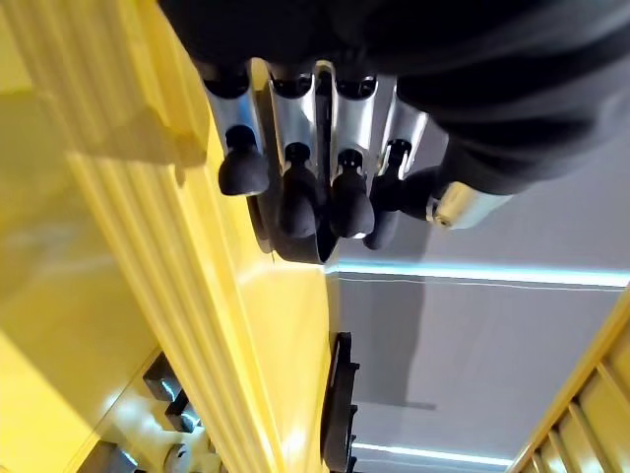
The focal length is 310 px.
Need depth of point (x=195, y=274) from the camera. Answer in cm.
Estimated at 13.7 cm.
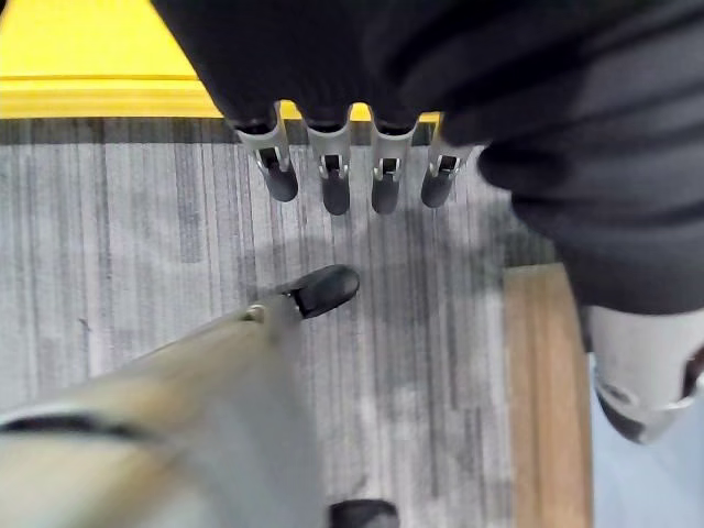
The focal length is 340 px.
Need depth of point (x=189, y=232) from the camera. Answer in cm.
Estimated at 57.8 cm.
